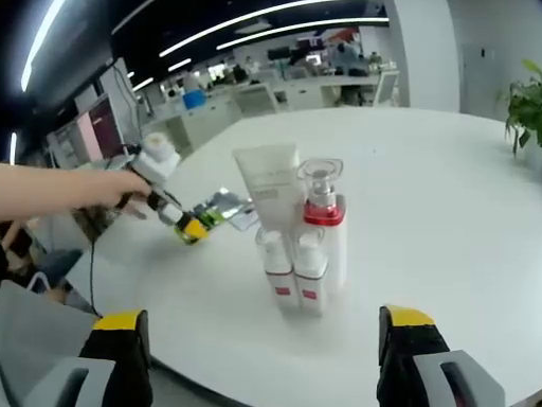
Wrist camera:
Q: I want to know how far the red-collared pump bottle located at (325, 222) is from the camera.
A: 19.3 cm.
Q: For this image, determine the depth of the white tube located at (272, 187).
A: 21.2 cm.
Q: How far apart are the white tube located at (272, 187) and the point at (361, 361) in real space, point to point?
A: 20.7 cm.
